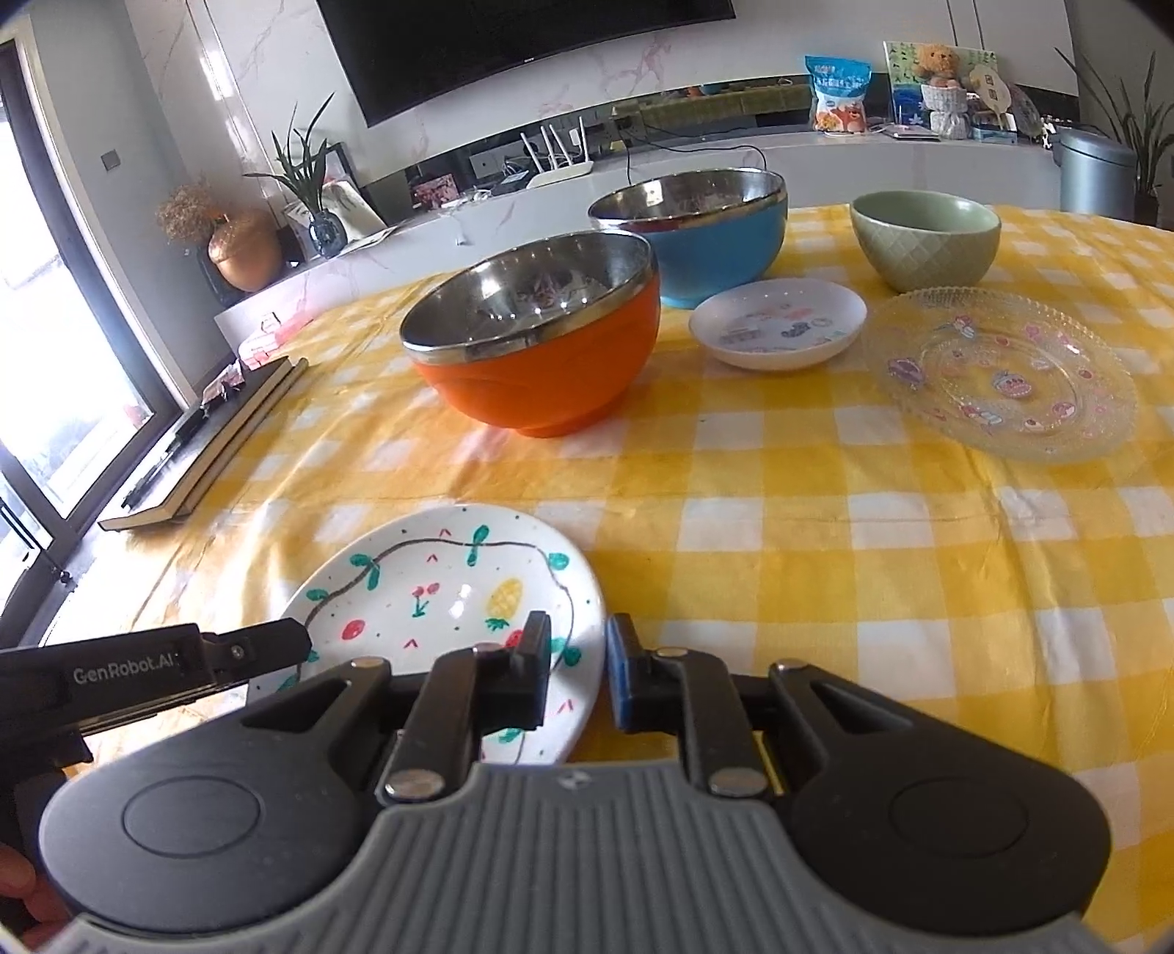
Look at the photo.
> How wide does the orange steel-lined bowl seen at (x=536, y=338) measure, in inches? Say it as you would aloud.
Four inches
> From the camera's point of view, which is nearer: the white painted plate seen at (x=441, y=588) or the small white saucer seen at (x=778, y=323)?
The white painted plate
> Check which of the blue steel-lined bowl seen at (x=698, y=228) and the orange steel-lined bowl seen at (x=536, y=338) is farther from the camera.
The blue steel-lined bowl
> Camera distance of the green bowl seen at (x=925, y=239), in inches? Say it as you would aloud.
Nine inches
